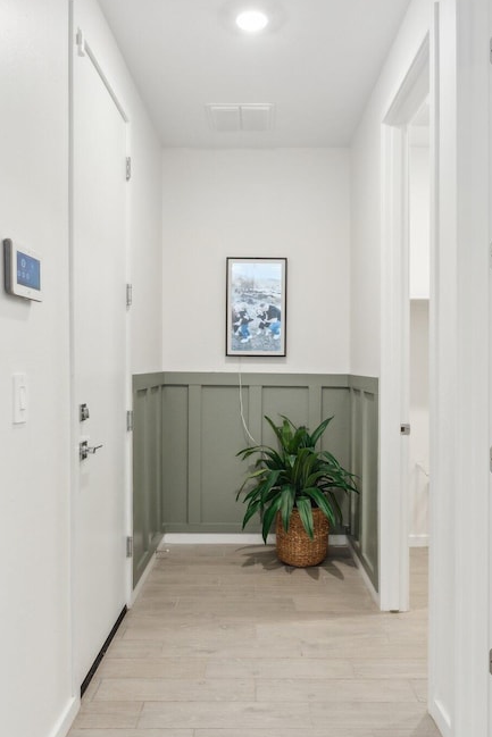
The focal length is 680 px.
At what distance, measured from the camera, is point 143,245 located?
3544 millimetres

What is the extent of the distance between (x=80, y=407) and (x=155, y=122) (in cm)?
216

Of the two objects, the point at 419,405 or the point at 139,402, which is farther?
the point at 419,405

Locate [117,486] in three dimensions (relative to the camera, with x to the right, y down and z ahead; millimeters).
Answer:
(-552, 506, 2930)

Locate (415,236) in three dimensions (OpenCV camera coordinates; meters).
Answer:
(1.06, -0.83, 4.19)

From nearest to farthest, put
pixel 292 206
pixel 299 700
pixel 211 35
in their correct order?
pixel 299 700, pixel 211 35, pixel 292 206

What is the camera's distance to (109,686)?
2423 millimetres

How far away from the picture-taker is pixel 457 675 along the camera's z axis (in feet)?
6.38

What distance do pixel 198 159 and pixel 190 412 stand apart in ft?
5.25

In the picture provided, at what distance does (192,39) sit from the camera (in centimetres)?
278

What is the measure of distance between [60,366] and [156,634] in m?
1.39

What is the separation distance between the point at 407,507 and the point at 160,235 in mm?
2217

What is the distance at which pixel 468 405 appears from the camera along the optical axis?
75.6 inches

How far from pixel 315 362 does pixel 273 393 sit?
33 cm

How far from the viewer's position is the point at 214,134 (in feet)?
13.0

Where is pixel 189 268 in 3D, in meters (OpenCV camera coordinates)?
(-0.36, -0.64, 4.27)

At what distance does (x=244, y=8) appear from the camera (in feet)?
8.24

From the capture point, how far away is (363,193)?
3.71 metres

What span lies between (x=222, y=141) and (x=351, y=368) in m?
1.60

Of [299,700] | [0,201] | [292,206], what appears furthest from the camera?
[292,206]

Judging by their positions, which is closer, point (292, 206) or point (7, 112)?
point (7, 112)

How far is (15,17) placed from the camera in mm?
1648

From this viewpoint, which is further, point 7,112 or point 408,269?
point 408,269
